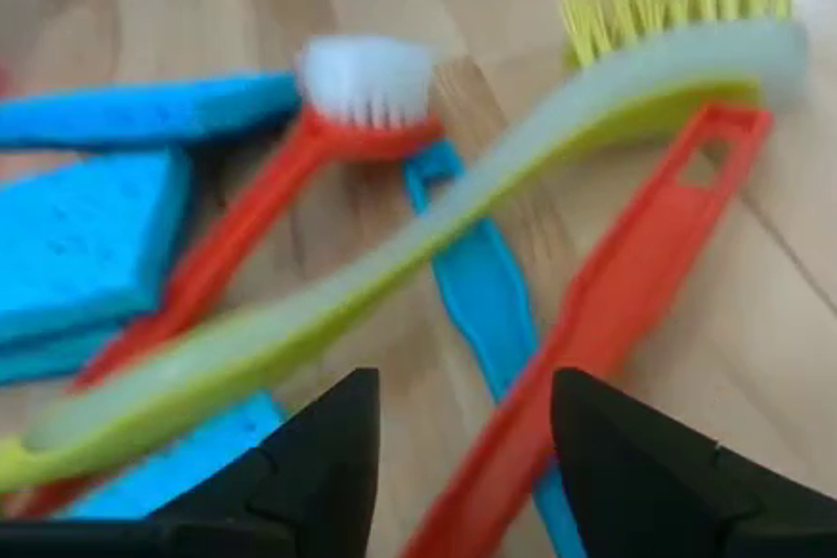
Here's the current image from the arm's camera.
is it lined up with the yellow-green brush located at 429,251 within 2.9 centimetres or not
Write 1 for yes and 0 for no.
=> 1
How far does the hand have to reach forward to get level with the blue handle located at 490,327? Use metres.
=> 0.043 metres
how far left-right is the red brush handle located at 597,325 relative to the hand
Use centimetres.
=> Right by 2.8 centimetres
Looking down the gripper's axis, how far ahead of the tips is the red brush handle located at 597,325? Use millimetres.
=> 23 millimetres
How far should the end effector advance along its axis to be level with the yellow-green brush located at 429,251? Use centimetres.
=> 5.2 centimetres
